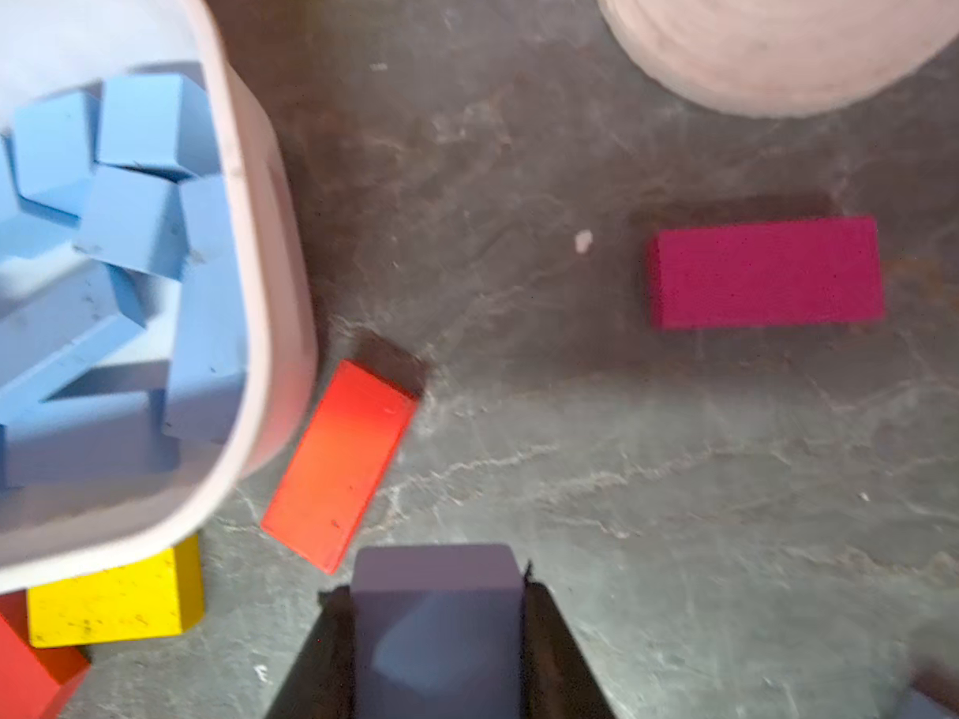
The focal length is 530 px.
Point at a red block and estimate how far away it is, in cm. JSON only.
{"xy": [341, 462], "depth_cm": 17.6}
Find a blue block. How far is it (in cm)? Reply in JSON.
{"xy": [440, 683], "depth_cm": 8.6}
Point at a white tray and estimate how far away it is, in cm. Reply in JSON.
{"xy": [271, 315], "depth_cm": 13.3}
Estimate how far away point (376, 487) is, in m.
0.187
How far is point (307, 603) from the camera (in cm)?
18.9
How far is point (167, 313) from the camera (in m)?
0.205
